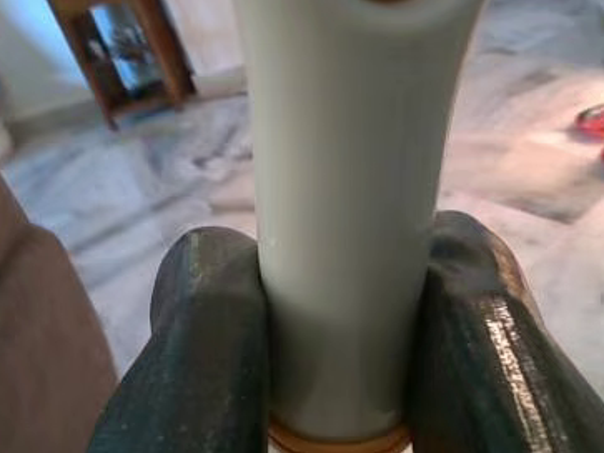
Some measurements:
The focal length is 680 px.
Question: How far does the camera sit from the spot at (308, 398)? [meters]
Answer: about 0.088 m

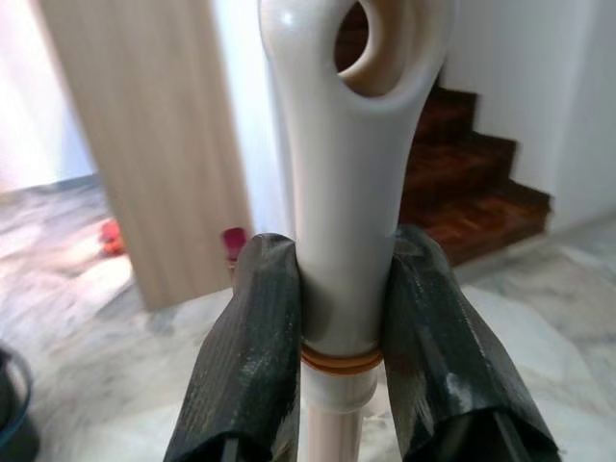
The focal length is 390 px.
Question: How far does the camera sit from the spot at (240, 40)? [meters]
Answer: about 0.952 m

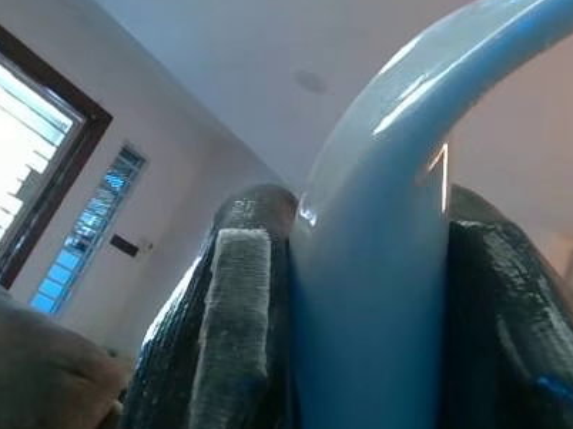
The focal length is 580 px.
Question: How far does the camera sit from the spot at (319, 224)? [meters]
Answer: about 0.068 m

